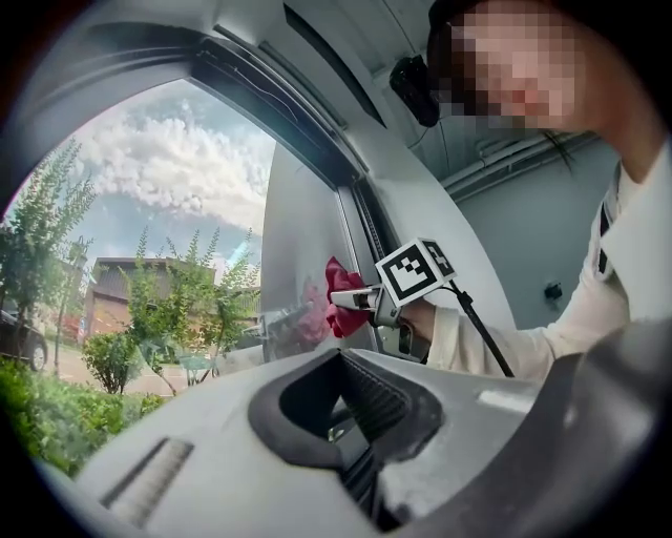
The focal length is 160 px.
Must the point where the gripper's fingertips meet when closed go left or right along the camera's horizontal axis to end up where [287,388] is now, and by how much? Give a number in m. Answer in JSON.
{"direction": "left", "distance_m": 0.031}

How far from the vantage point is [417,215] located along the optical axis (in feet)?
1.63

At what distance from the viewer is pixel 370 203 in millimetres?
570

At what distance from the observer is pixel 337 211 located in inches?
24.36

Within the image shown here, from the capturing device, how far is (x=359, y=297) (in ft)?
0.79

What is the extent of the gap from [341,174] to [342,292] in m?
0.53

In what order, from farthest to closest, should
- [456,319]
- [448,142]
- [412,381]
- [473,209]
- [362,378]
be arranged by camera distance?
[473,209] → [448,142] → [456,319] → [362,378] → [412,381]

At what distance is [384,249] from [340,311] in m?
0.30

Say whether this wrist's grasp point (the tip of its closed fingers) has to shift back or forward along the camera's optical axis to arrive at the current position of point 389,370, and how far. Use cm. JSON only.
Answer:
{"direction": "back", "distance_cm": 3.3}

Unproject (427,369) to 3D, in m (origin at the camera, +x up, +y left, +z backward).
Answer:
(-0.054, -0.049, -0.070)

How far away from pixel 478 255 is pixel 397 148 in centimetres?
58.0

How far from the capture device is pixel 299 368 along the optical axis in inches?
3.17

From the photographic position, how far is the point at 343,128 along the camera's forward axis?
0.89 meters

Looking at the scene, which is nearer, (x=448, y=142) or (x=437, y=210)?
(x=437, y=210)

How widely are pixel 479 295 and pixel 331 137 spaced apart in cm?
67.3

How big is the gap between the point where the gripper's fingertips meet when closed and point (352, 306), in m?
0.14

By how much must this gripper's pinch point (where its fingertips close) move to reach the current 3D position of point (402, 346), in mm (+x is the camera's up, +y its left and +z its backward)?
(-57, -86, -94)

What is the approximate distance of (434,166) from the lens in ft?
5.28

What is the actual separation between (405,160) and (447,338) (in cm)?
68.8

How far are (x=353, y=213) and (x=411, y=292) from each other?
456mm

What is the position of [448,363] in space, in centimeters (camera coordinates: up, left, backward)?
(-12.6, -15.0, -16.9)

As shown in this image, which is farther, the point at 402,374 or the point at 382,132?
the point at 382,132

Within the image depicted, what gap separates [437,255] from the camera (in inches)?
7.11

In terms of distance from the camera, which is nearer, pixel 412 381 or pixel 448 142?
pixel 412 381

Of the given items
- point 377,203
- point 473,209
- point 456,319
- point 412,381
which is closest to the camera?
point 412,381

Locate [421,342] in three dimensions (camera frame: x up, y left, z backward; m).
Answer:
(-0.105, -0.122, -0.202)

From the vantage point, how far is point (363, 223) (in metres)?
0.54
